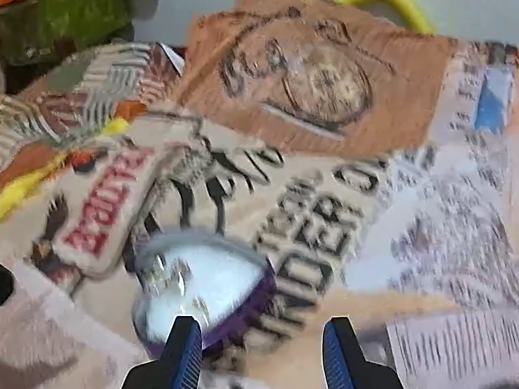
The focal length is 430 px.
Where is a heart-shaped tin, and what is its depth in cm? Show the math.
Location: (202, 275)
Endpoints: (140, 295), (273, 281)
Size in pixels = sqrt((273 - 140)**2 + (295 - 281)**2) = 134 px
Real size ~ 9.3 cm
Depth = focal length * real size / size in pixels = 430 * 9.3 / 134 = 29.8 cm
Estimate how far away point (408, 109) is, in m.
0.577
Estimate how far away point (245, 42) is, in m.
0.581
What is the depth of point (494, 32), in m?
1.104
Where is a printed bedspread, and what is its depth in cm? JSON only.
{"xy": [472, 200], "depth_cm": 35.3}
